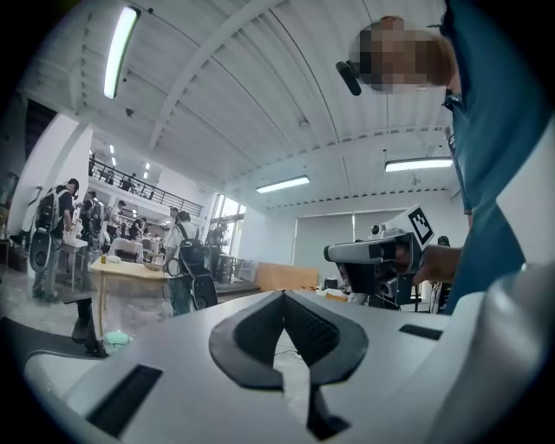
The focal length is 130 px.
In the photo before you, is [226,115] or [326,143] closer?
[226,115]

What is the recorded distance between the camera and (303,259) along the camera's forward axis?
364.0cm

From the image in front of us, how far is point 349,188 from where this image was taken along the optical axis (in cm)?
280.6

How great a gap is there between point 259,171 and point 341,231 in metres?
2.544

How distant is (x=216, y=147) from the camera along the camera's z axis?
1.989 metres

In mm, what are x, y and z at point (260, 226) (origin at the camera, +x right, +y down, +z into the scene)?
(-677, 117, 4640)

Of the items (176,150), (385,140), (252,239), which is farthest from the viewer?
(252,239)

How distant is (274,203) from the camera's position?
4117 mm

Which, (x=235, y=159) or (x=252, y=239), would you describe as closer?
(x=235, y=159)

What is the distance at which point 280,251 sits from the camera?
4001mm

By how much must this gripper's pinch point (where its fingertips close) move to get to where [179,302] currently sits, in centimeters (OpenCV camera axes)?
(-100.2, 72.7, 88.3)

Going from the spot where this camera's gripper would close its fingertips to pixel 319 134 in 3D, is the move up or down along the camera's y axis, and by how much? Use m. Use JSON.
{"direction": "up", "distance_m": 1.311}

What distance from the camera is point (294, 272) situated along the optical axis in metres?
3.358

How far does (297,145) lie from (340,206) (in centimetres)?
214.0

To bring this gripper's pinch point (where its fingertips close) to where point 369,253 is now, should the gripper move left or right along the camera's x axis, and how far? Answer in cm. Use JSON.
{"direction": "right", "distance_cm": 9.7}

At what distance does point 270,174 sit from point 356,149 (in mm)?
1680

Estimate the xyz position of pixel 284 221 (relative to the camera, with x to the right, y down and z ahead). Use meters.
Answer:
(0.169, -0.061, 4.157)

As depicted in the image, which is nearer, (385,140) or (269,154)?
(385,140)

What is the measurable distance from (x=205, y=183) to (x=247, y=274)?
294.9cm

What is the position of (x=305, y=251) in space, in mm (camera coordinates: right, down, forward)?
(752, 796, 3691)

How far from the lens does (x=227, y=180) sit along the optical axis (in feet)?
9.996

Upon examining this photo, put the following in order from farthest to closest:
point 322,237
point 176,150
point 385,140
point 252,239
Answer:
point 252,239 → point 322,237 → point 176,150 → point 385,140

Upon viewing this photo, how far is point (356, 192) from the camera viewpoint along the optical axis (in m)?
2.886

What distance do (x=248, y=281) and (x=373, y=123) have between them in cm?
469.7

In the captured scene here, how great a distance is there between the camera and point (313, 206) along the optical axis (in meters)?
3.731

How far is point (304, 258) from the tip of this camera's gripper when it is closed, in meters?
3.721

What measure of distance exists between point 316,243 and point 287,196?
1549 millimetres
